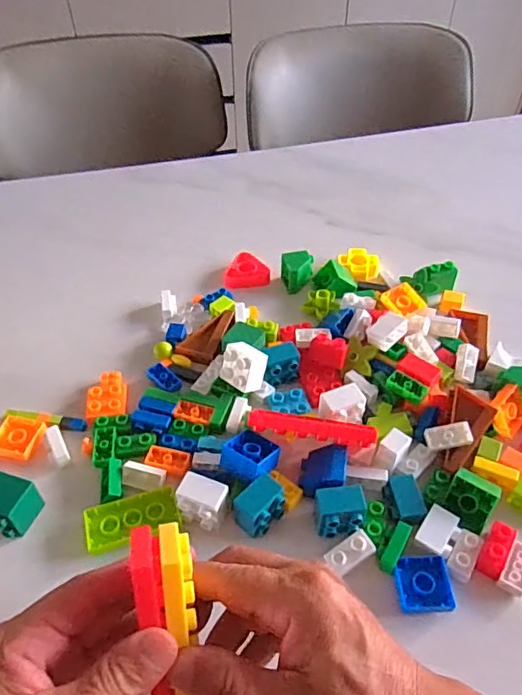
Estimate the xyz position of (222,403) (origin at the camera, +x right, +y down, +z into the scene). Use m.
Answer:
(-0.032, 0.047, 0.444)

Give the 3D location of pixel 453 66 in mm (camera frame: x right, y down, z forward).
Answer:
(396, -578, 1099)

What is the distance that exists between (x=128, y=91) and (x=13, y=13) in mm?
750

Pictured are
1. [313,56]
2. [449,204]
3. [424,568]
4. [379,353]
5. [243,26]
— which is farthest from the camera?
[243,26]

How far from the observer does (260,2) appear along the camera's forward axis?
5.878 feet

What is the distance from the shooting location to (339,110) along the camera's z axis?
1137mm

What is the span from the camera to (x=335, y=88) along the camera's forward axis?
1117 mm

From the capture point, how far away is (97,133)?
1134 mm

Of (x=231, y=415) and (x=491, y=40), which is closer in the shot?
(x=231, y=415)

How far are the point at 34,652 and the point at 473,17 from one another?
2529 mm

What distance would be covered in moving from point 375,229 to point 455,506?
1.236ft

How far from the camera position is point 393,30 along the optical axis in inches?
42.05

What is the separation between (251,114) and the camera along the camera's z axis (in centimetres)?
107.6

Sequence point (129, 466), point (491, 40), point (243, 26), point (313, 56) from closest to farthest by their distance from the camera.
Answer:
point (129, 466) < point (313, 56) < point (243, 26) < point (491, 40)

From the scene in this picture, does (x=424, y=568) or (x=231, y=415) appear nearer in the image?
(x=424, y=568)

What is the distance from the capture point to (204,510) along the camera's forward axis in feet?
1.193

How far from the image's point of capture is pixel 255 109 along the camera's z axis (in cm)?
107.6

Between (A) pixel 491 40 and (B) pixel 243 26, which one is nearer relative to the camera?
(B) pixel 243 26

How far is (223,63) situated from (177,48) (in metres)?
0.898

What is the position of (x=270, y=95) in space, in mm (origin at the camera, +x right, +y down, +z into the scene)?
(20, -519, 1098)

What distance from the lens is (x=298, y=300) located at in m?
0.560

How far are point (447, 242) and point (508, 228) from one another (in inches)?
3.60

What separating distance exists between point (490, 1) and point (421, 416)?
226.2 centimetres
